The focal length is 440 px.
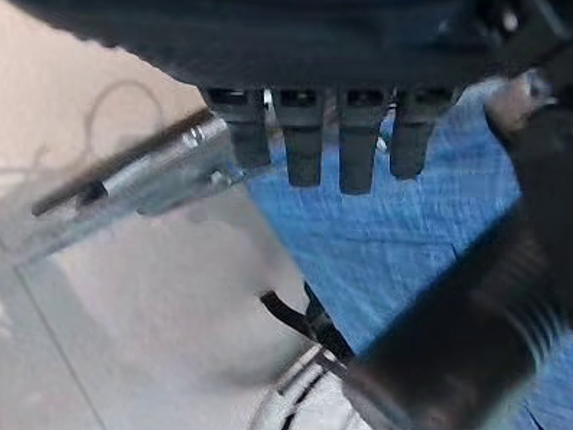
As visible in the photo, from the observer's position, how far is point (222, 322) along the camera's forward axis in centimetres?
81.6

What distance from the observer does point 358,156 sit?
148mm

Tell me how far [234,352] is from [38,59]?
56.3cm

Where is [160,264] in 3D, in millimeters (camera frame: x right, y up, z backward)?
(-208, -85, -770)

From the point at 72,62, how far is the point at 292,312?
1.837ft

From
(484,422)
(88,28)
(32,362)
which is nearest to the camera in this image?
(88,28)

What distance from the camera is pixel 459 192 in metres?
0.221

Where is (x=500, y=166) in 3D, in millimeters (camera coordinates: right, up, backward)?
(98, 23, -191)

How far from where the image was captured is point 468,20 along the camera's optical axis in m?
0.056

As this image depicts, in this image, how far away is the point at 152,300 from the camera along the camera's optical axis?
758mm

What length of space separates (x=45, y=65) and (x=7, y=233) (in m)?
0.252

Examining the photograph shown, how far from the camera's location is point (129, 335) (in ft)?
2.413

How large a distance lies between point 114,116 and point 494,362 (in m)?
0.763

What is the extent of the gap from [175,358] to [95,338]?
13.0 centimetres

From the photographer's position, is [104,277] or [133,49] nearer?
[133,49]

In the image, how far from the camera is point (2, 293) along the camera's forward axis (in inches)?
25.92

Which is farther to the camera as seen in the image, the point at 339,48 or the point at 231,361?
the point at 231,361

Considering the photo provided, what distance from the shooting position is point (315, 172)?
15.9 centimetres

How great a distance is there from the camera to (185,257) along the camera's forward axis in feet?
2.599

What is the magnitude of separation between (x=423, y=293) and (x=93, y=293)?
701 mm

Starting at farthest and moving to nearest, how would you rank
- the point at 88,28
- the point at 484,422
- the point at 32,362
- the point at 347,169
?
the point at 32,362
the point at 347,169
the point at 484,422
the point at 88,28

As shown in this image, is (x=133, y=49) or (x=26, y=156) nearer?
(x=133, y=49)

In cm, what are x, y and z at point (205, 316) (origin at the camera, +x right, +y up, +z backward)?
(-14.2, -18.3, -80.1)
